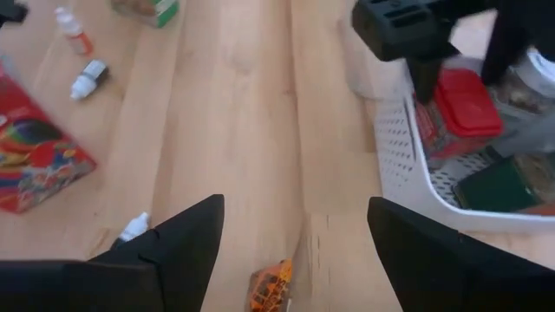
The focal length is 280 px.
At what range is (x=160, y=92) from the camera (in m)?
0.30

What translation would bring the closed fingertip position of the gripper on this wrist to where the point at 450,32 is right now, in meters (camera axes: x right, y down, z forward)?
(0.100, -0.097, 0.066)

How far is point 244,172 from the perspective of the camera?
272 millimetres

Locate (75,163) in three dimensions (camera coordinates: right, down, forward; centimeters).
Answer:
(-16.9, 0.5, 23.7)

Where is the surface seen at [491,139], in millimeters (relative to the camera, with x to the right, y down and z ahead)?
(177, -15, 229)

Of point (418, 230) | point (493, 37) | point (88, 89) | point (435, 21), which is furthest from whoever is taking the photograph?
point (88, 89)

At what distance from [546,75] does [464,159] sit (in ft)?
0.37

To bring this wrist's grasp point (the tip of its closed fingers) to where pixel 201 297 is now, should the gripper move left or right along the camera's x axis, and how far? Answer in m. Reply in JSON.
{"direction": "left", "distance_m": 0.033}

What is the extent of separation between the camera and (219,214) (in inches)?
3.96

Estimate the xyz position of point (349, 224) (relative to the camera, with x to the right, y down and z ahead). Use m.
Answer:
(0.069, 0.063, 0.262)

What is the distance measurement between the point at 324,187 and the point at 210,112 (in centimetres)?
14.2

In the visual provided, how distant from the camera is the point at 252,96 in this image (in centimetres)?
31.2

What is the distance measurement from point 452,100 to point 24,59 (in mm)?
426

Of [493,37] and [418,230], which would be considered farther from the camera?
[493,37]

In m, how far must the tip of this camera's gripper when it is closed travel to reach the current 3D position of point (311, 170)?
0.17

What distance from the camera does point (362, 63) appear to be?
1.156ft

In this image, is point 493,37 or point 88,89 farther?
point 88,89

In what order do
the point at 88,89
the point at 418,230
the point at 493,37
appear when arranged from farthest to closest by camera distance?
the point at 88,89, the point at 493,37, the point at 418,230

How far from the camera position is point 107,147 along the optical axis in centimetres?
26.8

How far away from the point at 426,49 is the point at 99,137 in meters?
0.29

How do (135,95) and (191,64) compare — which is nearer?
(135,95)

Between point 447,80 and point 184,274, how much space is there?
258 mm

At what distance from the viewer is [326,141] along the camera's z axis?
297 millimetres

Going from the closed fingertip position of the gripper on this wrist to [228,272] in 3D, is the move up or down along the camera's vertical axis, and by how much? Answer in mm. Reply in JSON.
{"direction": "down", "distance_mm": 77}

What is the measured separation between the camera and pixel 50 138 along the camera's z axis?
0.20 metres

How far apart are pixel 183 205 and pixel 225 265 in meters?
0.07

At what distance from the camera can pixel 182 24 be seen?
34.7 cm
